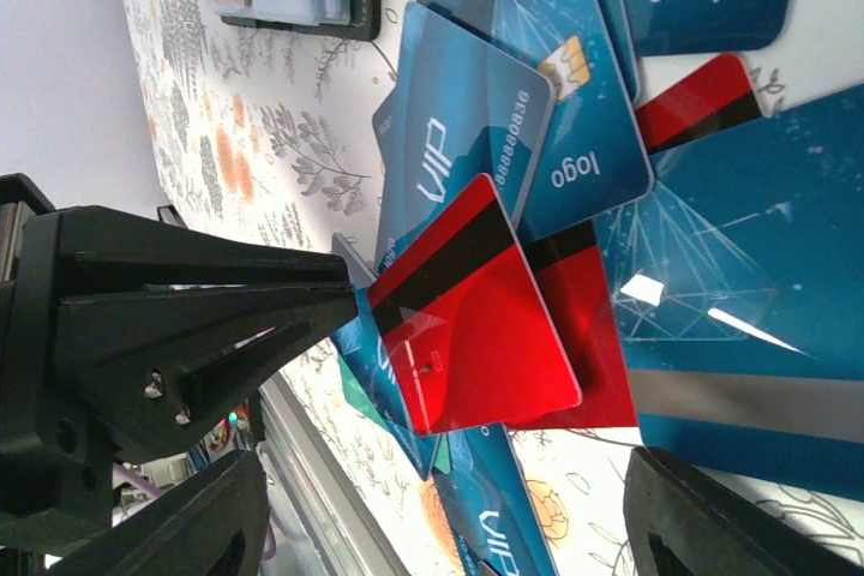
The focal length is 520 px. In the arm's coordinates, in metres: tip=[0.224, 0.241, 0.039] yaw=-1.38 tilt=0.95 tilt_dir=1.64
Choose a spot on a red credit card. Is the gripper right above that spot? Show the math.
Red credit card: pixel (483, 372)
Where the gripper would land: (576, 416)
Offset right in the picture: about -0.027 m
Offset up in the picture: about 0.000 m
Picture right, in the arm's axes = (cos(yaw), sin(yaw)) = (cos(-1.38), sin(-1.38)) = (0.190, -0.982)
Picture up, in the arm's axes = (-sin(yaw), cos(yaw)) = (0.982, 0.190)
Move = offset right * picture right + offset up * picture up = -0.027 * (0.190, -0.982) + 0.000 * (0.982, 0.190) = (-0.005, 0.027) m
New position = tip + move = (0.224, 0.241) + (-0.005, 0.027) = (0.219, 0.268) m
Distance to move = sqrt((-0.005)^2 + 0.027^2) = 0.027 m
Lined up (within 0.02 m)? 0.027 >= 0.02, so no
